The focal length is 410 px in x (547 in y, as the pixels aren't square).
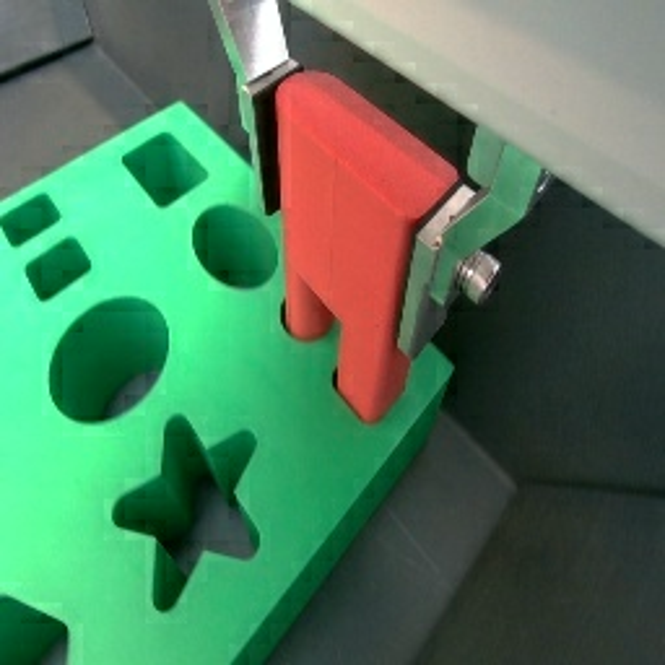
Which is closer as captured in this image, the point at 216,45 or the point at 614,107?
the point at 614,107

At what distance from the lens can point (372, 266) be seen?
0.410 feet

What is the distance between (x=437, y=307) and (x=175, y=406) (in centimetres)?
11.1

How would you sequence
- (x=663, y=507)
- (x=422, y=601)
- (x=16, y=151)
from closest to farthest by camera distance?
(x=663, y=507)
(x=422, y=601)
(x=16, y=151)

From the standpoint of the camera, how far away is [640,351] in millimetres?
148

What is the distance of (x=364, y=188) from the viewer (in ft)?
0.375

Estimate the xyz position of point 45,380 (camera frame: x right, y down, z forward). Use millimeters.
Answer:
(-122, 16, 175)

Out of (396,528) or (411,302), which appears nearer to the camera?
(411,302)

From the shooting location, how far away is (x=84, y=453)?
16.0 cm

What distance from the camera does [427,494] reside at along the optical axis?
0.203 m

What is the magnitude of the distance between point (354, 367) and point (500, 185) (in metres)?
0.080

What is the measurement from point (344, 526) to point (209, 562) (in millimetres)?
51

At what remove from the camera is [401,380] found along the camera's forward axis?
0.160 metres

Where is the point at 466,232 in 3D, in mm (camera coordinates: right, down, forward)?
(36, -19, 102)

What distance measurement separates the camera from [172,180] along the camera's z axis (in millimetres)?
281

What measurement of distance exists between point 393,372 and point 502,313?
0.218 ft

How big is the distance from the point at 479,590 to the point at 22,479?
0.621 ft

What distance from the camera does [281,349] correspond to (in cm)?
18.3

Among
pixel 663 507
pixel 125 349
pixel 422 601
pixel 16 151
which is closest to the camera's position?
pixel 663 507

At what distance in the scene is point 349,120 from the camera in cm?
12.3

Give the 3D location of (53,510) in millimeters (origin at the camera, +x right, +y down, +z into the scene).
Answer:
(-101, 50, 150)

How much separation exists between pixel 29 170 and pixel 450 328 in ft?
1.102
